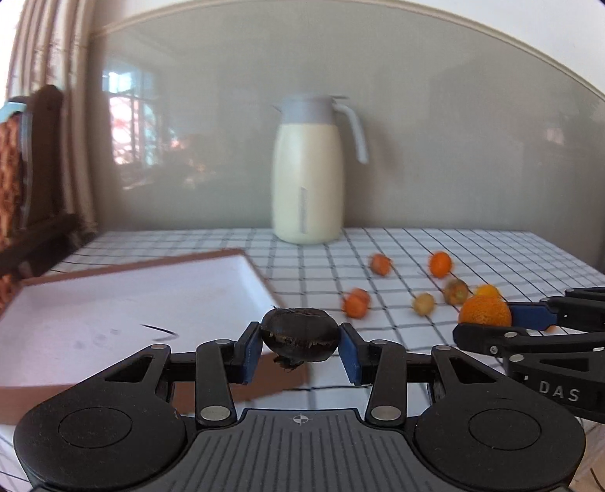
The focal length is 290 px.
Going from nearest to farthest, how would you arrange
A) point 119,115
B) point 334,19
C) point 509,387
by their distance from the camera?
point 509,387
point 334,19
point 119,115

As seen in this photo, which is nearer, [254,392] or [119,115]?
[254,392]

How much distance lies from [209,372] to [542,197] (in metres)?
0.98

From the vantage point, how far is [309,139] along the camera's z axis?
0.48m

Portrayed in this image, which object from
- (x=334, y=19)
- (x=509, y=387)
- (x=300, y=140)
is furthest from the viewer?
(x=334, y=19)

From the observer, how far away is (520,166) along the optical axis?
0.63 m

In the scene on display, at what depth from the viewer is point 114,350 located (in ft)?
0.77

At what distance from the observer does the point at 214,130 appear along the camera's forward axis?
1.957 ft

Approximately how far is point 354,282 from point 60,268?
0.53m

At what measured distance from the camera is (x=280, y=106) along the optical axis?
0.50 m

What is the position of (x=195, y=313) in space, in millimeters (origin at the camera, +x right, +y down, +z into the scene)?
(-123, 76, 312)

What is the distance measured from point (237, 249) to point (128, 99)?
1.728ft

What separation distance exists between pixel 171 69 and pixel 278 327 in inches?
26.62

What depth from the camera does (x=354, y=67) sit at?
55.7cm

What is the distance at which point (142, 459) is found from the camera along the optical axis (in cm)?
3.9

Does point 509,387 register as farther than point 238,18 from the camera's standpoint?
No

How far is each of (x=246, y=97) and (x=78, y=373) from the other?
0.59m

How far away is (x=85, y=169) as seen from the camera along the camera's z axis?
22.47 inches

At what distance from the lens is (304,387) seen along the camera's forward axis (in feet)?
0.71

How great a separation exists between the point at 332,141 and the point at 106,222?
0.61 meters

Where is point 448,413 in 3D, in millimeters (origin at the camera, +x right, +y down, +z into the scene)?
(35, 39, 54)

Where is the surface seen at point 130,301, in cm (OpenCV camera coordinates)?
(-21.9, 6.8, 32.1)

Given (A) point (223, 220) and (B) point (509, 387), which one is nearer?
(B) point (509, 387)
